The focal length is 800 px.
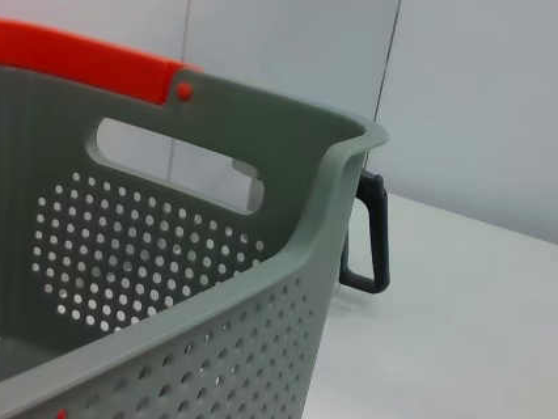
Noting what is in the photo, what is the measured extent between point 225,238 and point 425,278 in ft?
1.164

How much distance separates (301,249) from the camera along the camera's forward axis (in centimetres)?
28.1

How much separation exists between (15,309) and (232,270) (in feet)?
0.503

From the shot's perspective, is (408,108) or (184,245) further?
(408,108)

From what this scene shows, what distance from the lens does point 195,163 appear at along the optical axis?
2.252 feet

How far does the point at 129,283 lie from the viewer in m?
0.446

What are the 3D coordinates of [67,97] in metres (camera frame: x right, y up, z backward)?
(-0.115, 0.061, -0.440)

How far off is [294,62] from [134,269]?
394mm

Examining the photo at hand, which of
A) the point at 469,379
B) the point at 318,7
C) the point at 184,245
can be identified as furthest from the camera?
the point at 318,7

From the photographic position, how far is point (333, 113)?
0.361m

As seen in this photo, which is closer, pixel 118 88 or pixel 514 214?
pixel 118 88

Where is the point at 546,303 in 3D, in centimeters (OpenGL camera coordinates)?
(24.1, -8.4, -71.3)

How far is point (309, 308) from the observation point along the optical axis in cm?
32.3

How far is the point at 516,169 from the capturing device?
93.1 cm

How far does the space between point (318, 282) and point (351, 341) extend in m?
0.265

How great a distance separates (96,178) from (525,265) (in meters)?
0.507

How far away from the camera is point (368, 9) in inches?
34.81

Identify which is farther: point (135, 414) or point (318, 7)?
point (318, 7)

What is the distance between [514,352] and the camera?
604 millimetres

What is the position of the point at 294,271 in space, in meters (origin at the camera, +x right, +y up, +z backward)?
(0.005, -0.021, -0.270)

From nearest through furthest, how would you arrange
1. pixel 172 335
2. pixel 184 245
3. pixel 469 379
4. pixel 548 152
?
pixel 172 335 < pixel 184 245 < pixel 469 379 < pixel 548 152

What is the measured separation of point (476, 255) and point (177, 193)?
18.20 inches

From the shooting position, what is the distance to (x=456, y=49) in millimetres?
928
